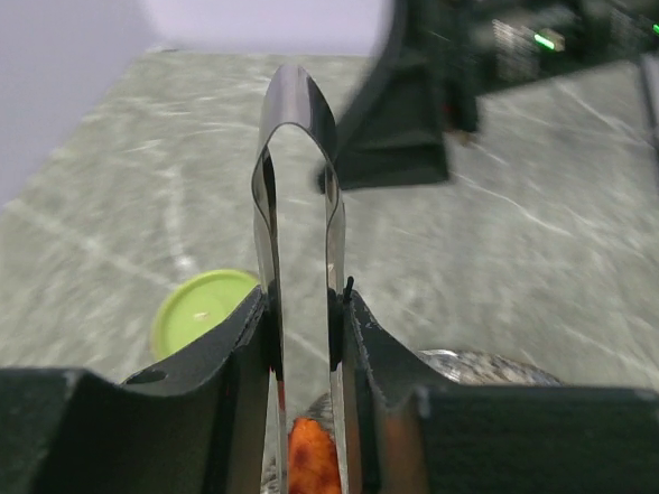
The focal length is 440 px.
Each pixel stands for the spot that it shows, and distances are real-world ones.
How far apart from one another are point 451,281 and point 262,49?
0.51 m

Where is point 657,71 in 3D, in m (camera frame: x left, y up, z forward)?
(-0.377, 0.202, 0.500)

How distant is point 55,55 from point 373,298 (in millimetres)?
525

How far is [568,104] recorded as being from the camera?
492 millimetres

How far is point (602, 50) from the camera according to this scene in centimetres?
23.2

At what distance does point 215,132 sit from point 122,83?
22.3 cm

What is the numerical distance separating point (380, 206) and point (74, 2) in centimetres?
50.5

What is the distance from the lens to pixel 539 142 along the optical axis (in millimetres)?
463

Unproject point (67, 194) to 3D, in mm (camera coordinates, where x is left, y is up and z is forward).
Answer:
(314, 63, 521)

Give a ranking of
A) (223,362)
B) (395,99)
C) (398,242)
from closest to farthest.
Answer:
1. (223,362)
2. (395,99)
3. (398,242)

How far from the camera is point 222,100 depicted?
0.59 m

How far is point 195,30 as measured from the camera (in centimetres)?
70.9

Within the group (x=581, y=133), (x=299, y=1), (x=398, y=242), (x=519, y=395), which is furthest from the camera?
(x=299, y=1)

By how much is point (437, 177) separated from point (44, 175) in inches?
20.66

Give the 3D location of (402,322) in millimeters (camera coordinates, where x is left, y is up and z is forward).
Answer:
(-61, -63, 366)

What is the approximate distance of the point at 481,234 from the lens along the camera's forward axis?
15.97 inches

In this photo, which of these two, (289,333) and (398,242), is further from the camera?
(398,242)

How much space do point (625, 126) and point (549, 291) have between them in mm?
233

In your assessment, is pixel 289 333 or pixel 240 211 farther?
pixel 240 211

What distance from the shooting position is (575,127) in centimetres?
47.0

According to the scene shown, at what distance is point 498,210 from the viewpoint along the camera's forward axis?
0.42m

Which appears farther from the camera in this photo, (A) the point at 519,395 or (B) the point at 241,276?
(B) the point at 241,276

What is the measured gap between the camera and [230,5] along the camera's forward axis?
655 mm
